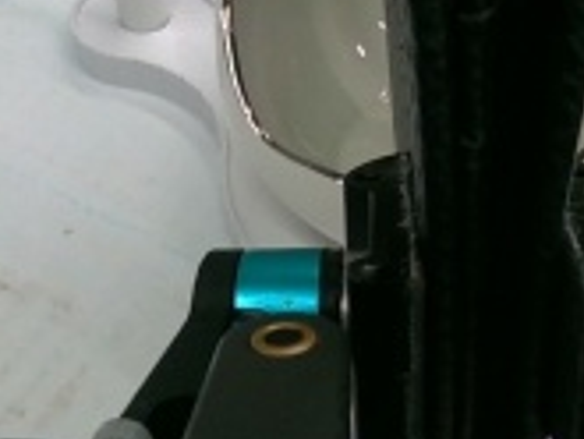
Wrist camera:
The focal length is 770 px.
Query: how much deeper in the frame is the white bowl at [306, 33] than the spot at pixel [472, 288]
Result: Approx. 15.9 cm.
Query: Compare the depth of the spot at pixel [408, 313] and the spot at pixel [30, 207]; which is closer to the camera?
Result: The spot at pixel [408, 313].
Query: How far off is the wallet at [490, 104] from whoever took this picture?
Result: Approx. 7.6 cm.
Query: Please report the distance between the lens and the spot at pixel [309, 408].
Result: Approx. 6.6 cm.
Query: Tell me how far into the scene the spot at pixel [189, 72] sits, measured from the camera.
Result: Approx. 30.7 cm.
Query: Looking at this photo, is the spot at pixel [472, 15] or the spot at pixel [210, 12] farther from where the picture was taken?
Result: The spot at pixel [210, 12].
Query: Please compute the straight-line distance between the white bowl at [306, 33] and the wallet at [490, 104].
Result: Approx. 17.2 cm.
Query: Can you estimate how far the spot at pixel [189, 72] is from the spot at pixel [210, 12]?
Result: Approx. 3.9 cm.
